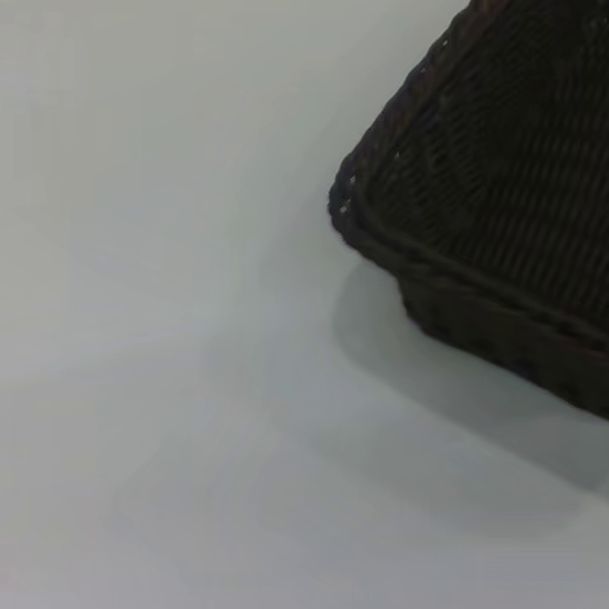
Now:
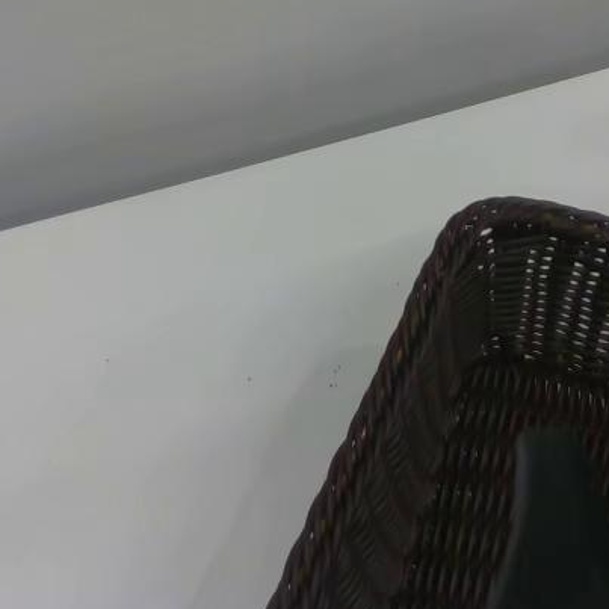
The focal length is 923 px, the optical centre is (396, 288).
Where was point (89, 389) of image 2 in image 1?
[241, 38]
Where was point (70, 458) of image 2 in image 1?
[222, 83]
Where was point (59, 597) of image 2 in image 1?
[206, 173]
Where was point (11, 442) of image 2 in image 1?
[176, 68]
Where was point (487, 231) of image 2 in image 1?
out of view
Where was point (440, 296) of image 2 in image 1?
out of view
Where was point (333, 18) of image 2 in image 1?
out of view
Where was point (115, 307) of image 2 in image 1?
out of view
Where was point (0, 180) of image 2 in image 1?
out of view
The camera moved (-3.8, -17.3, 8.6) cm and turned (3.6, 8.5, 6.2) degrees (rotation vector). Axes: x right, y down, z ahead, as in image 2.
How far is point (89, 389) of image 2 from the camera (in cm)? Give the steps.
Same point in image 1: (241, 38)
Lens distortion: small
Corrected for the turn = (241, 38) rotated by (-3.6, -8.5, -6.2) degrees = (75, 117)
Disparity in y = 117 - 389 = -272 px
Pixels from centre = 117 - 288 = -171 px
Depth = (focal length · move down - pixels from centre · move ahead) / disparity = (923 · (-17.3) - (-171) · 8.6) / (-272) = (-15967.9 - (-1470.6)) / (-272) = -14497.3 / (-272) = 53.3 cm
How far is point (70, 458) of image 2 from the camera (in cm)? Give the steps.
Same point in image 1: (222, 83)
Lens distortion: small
Corrected for the turn = (222, 83) rotated by (-3.6, -8.5, -6.2) degrees = (59, 164)
Disparity in y = 164 - 458 = -294 px
Pixels from centre = 164 - 288 = -124 px
Depth = (focal length · move down - pixels from centre · move ahead) / disparity = (923 · (-17.3) - (-124) · 8.6) / (-294) = (-15967.9 - (-1066.4)) / (-294) = -14901.5 / (-294) = 50.7 cm
